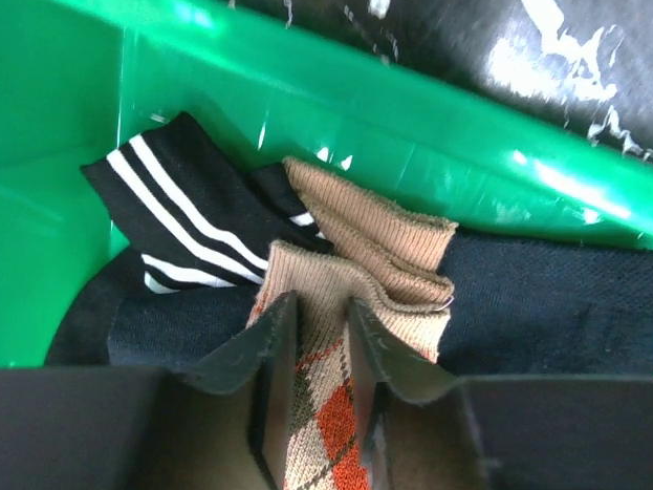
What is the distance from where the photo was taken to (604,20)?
4.48 inches

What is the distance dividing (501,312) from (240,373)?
106mm

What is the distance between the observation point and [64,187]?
0.478 ft

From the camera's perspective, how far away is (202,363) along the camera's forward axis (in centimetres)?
8.3

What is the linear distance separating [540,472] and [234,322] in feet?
0.446

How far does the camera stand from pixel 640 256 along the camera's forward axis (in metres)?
0.125

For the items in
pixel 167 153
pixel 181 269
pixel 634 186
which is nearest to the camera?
pixel 634 186

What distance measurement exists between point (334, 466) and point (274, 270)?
77mm

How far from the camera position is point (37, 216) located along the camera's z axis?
0.140 m

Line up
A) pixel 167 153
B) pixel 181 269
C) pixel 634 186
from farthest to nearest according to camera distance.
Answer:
pixel 181 269 > pixel 167 153 > pixel 634 186

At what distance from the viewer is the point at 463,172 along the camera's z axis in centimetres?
13.6

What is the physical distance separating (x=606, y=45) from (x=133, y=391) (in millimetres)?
144

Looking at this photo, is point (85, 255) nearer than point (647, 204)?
No

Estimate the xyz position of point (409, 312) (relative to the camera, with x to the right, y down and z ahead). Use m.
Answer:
(0.029, 0.024, 0.144)

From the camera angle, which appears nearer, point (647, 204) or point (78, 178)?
point (647, 204)

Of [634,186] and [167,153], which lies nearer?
[634,186]

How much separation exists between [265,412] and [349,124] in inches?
3.88

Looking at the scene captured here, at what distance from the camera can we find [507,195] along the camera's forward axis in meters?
0.136

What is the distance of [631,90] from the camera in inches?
4.68

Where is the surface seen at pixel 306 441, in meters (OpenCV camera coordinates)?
(-0.007, 0.073, 0.151)

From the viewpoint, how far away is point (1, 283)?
0.451 ft

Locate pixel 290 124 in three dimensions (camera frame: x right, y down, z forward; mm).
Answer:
(-12, -42, 144)
